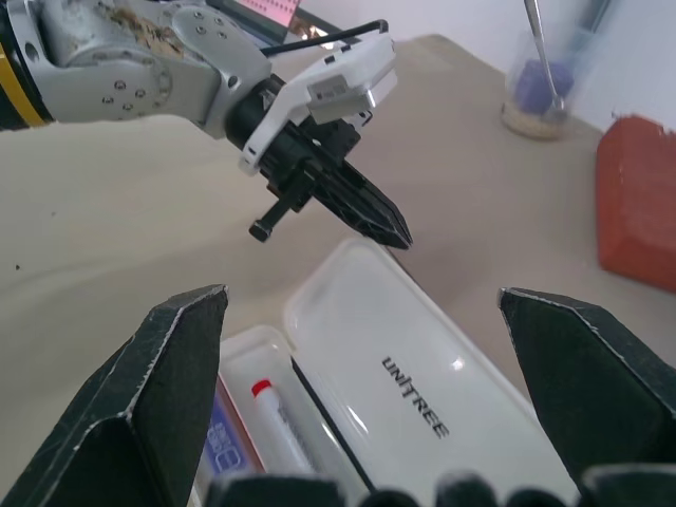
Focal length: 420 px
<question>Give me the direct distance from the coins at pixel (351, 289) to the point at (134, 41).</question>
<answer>I can't find the coins in this picture.</answer>
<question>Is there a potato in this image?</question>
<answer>nope</answer>
